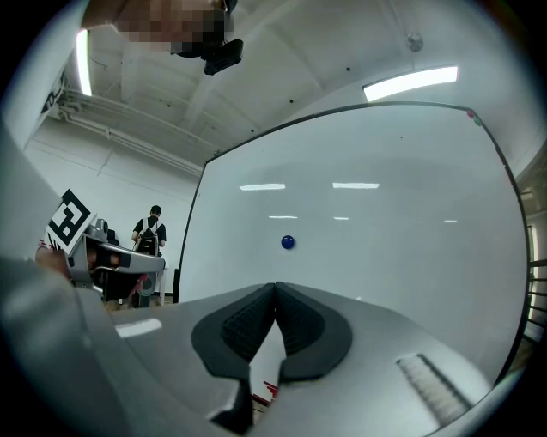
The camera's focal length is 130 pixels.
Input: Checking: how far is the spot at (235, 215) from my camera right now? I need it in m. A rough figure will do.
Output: 0.39
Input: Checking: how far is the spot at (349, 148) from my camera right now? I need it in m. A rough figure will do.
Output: 0.26
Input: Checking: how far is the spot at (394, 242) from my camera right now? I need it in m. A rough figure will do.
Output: 0.18
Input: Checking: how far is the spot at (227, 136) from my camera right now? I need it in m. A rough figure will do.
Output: 2.57
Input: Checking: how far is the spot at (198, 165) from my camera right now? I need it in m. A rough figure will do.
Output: 2.51
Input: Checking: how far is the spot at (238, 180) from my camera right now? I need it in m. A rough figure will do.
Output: 0.43
